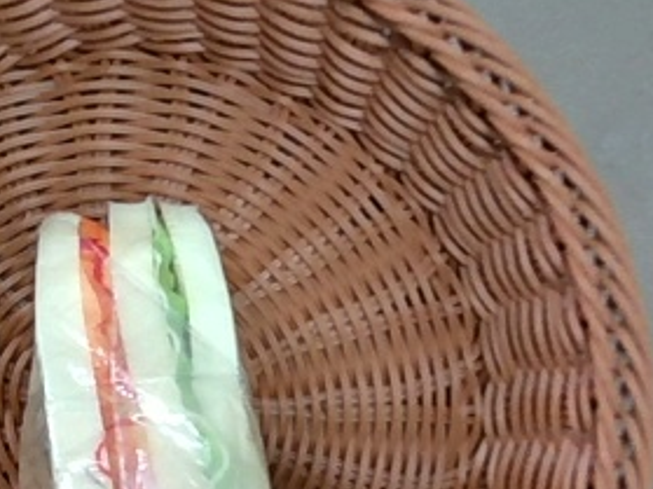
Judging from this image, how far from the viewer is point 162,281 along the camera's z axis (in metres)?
0.24

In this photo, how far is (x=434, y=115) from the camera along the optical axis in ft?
0.85

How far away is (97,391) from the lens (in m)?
0.21

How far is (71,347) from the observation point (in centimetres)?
21.8

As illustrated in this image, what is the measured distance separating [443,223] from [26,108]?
13.1cm

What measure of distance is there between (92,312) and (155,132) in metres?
0.07

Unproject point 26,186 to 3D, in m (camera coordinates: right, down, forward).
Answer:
(-0.090, -0.017, 0.269)

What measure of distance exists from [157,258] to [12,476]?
9.0 cm

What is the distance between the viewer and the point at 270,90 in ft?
0.93

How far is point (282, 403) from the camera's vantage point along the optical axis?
277mm

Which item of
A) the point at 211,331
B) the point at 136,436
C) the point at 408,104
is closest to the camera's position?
the point at 136,436

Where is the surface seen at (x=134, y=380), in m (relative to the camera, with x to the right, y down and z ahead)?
(-0.046, 0.033, 0.215)

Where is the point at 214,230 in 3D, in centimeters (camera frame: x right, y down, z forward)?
(-3.4, -0.4, 27.3)

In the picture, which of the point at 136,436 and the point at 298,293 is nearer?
the point at 136,436

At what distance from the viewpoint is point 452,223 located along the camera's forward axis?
0.28 metres

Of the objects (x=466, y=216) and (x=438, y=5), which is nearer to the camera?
(x=438, y=5)

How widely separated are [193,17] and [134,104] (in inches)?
1.24

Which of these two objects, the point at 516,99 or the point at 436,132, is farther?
the point at 436,132

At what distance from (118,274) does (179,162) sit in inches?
2.01

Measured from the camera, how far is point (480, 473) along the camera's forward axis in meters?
0.28

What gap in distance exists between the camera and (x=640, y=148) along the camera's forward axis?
0.30m

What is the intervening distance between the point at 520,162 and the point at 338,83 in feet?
0.19

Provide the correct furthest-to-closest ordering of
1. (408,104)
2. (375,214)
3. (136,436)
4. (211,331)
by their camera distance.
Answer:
1. (375,214)
2. (408,104)
3. (211,331)
4. (136,436)
